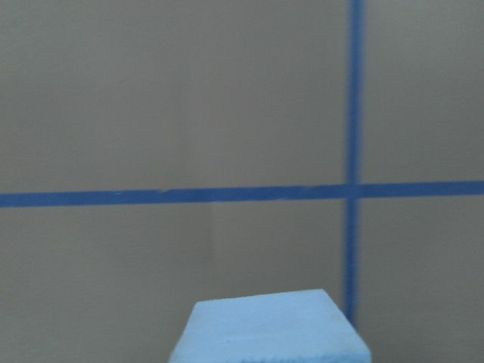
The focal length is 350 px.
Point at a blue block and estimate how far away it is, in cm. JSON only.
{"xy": [298, 327], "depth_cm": 13.6}
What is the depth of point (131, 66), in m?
0.25
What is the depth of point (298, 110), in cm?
25.1
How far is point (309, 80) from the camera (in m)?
0.25
